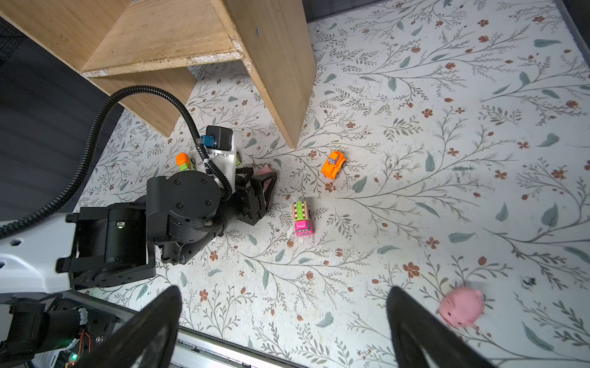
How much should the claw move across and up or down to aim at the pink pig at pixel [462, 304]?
20.6 cm to the right; 13.9 cm down
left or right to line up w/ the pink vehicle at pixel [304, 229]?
Right
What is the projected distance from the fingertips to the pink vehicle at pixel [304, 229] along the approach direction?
Approx. 20.1 cm
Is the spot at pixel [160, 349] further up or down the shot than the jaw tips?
Down
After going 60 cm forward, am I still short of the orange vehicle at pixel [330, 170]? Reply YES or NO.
NO
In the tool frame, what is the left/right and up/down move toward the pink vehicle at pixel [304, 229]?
3.5 cm to the right; 13.0 cm down
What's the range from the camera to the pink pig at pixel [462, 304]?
Approx. 23.6 cm
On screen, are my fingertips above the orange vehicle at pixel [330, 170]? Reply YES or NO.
NO
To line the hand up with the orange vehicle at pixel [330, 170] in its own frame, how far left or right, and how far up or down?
8.4 cm to the right; 6.1 cm down
